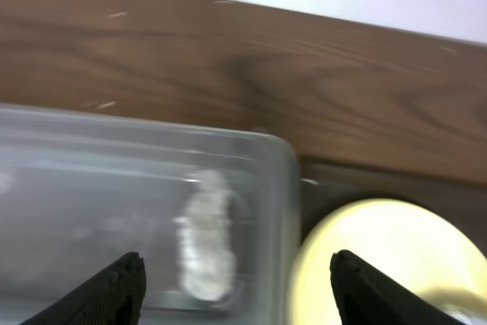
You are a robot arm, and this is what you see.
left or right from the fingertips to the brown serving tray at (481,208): Right
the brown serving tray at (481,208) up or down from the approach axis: Down
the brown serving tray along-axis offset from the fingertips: 17.2 centimetres
